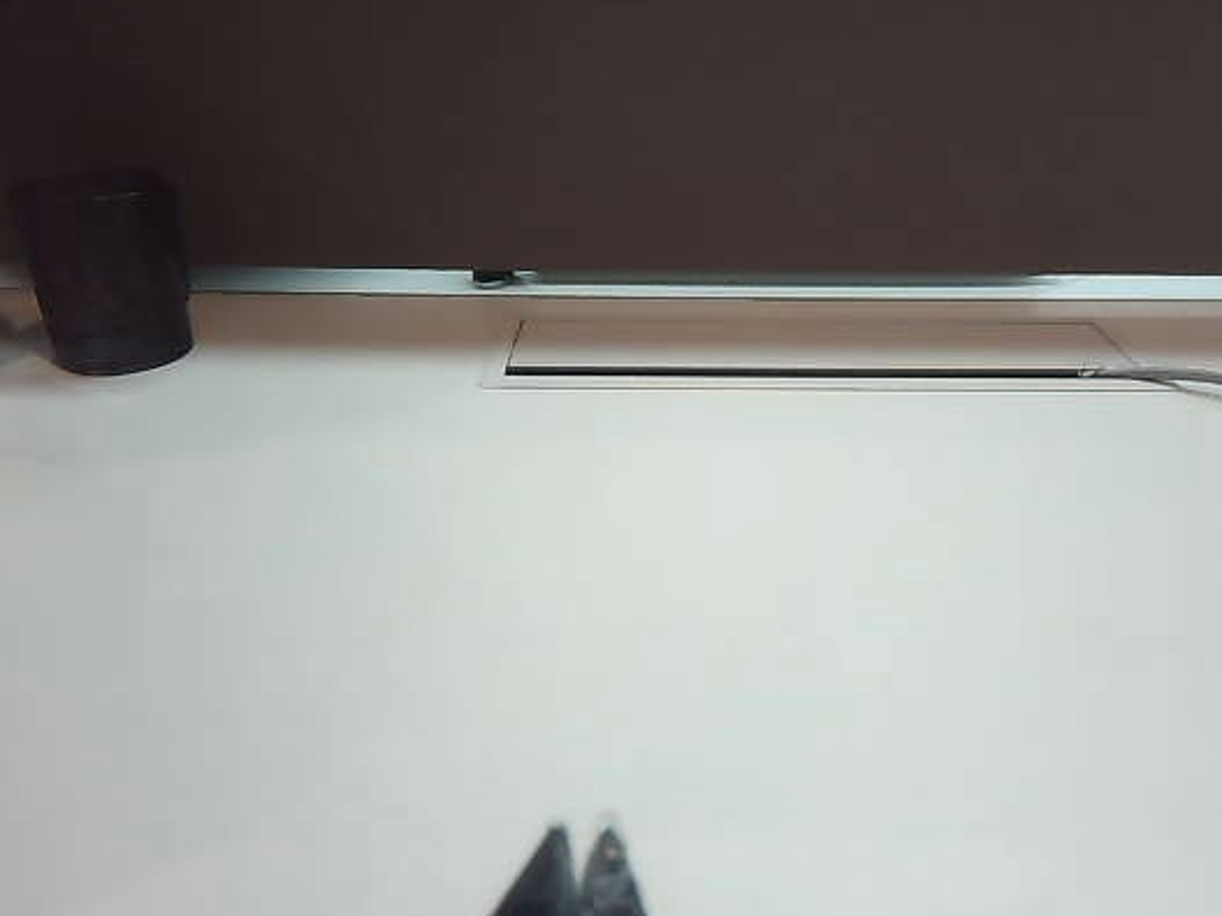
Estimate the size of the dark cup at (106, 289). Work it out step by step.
Physical size ≈ 11.1 cm
Opposite edges: (89, 172), (118, 371)
Size in pixels = √((118 − 89)² + (371 − 172)²) = 201 px
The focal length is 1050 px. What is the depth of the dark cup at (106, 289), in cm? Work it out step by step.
Depth = focal length × physical size / size in pixels = 1050 × 11.1 / 201 = 58.0 cm
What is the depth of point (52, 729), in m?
0.346
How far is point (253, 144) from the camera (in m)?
0.661
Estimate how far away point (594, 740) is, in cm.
34.4
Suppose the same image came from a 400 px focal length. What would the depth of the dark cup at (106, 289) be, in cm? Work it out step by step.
Depth = focal length × physical size / size in pixels = 400 × 11.1 / 201 = 22.1 cm
